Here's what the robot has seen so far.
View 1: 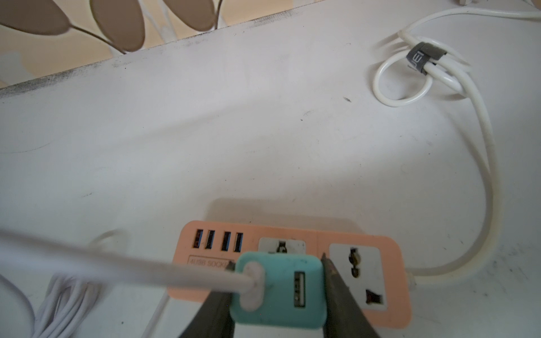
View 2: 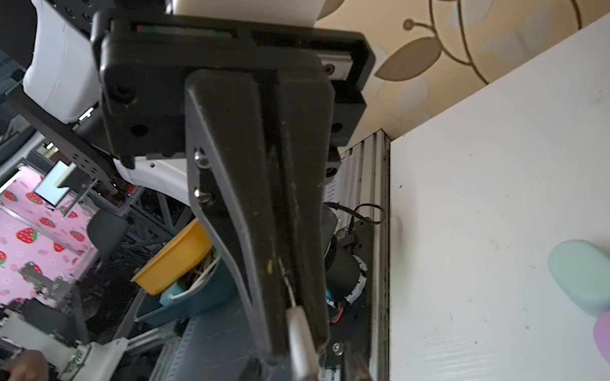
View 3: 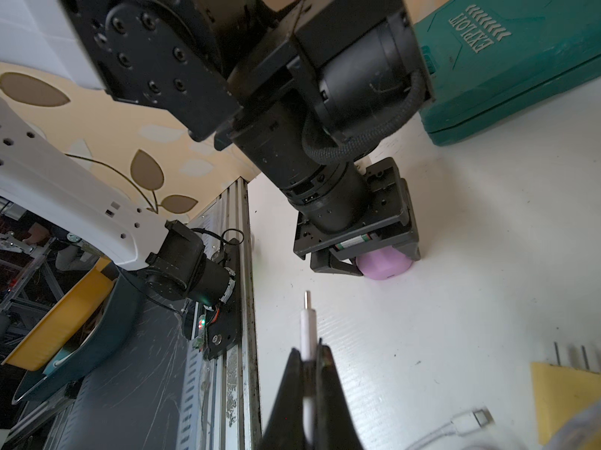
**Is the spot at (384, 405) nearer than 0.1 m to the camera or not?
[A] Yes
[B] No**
[B] No

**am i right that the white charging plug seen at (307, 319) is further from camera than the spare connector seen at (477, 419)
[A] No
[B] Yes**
[A] No

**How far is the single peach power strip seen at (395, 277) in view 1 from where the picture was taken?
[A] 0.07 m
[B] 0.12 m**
[B] 0.12 m

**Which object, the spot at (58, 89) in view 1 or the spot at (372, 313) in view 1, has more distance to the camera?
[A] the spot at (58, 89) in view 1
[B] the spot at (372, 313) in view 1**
[A] the spot at (58, 89) in view 1

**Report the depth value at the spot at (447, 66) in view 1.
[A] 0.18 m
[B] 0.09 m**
[A] 0.18 m

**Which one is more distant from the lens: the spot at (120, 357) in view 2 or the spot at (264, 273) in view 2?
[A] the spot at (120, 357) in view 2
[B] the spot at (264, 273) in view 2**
[A] the spot at (120, 357) in view 2

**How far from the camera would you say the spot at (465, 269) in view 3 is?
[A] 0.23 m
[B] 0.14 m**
[A] 0.23 m

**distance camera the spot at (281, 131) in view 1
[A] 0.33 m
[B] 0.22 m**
[B] 0.22 m

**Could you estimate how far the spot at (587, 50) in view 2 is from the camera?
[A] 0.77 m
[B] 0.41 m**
[B] 0.41 m

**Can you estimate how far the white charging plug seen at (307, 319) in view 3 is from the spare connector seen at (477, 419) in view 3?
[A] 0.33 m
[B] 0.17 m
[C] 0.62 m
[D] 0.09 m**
[B] 0.17 m

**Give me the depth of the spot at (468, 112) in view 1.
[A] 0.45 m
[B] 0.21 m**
[B] 0.21 m

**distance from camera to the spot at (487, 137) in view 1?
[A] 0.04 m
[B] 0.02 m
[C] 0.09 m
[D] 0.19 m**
[D] 0.19 m

